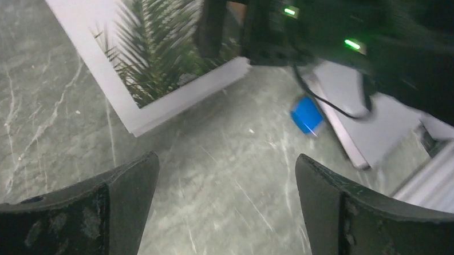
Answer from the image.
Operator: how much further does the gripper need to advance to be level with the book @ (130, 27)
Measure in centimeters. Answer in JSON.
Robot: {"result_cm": 19.7}
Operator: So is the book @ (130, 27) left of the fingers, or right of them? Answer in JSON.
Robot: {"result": "left"}
